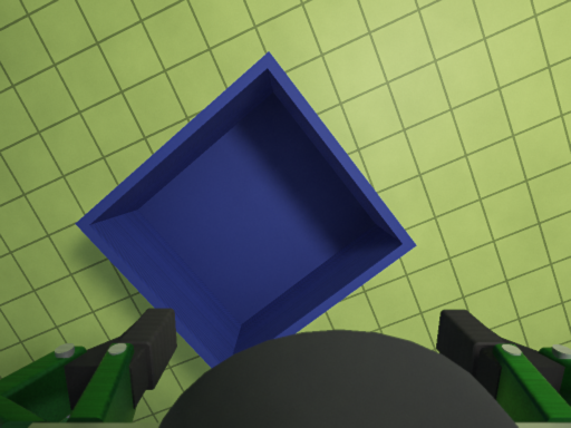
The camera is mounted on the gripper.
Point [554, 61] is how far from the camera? Maybe 23.3 cm.
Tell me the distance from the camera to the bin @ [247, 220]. Maybe 25.7 cm.
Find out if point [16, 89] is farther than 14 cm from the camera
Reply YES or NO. YES
